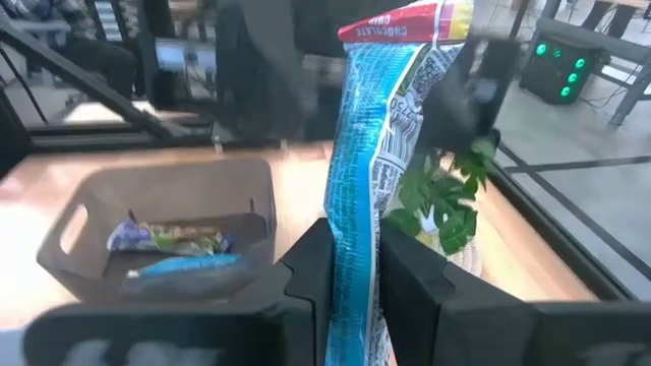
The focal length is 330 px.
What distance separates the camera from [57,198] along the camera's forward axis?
43.9cm

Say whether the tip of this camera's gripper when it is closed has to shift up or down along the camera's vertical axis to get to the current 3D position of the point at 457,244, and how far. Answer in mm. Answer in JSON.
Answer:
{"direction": "down", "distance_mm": 38}

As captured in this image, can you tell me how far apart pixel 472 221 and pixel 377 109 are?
25.9 centimetres

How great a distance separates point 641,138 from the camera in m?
2.632

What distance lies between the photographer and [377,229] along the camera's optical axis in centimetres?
8.9

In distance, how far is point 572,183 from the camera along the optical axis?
2147 mm

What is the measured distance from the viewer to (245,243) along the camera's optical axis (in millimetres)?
382

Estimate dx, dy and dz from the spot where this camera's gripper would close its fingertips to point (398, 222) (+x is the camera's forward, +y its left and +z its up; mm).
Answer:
(214, -62, -20)

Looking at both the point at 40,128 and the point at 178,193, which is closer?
the point at 178,193

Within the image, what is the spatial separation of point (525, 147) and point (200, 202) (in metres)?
2.656

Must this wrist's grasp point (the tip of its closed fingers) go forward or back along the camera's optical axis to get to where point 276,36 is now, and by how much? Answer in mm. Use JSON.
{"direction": "forward", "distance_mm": 23}

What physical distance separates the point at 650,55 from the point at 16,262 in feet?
12.805

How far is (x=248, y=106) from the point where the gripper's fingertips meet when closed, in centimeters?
7.8

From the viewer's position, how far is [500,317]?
4.4cm

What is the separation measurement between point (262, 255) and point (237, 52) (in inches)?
9.35

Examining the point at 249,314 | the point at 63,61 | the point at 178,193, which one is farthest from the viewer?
the point at 63,61

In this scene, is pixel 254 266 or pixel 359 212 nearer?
pixel 359 212

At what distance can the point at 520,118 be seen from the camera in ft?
9.464

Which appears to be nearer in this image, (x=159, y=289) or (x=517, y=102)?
(x=159, y=289)

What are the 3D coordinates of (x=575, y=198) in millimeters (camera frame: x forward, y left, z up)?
(2021, -1555, -95)

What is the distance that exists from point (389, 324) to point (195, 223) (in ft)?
1.193

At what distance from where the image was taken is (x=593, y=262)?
364mm

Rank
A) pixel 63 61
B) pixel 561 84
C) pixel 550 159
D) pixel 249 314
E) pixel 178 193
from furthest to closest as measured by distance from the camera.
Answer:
pixel 561 84, pixel 550 159, pixel 63 61, pixel 178 193, pixel 249 314

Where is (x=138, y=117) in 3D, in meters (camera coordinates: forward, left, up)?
(0.507, 0.289, 0.102)

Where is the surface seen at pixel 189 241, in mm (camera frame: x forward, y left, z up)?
(353, 145, -62)

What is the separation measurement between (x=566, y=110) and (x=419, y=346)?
3.816m

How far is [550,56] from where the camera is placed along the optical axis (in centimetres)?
311.1
